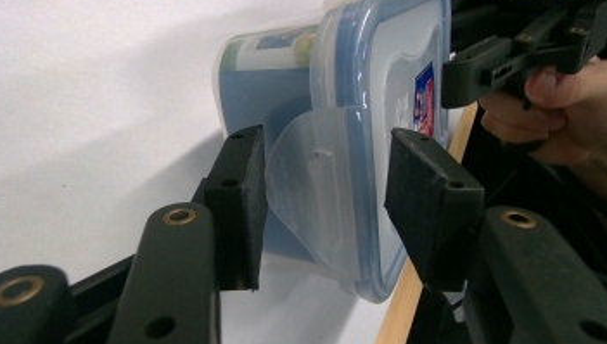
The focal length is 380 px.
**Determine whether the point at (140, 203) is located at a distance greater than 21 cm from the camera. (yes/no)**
No.

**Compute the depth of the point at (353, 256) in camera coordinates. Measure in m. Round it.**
0.12 m.

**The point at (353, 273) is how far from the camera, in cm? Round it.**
13 cm.

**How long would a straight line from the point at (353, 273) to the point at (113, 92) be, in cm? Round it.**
11 cm.

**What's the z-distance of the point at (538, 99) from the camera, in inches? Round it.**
8 in.

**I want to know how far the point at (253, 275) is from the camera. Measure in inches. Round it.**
3 in.

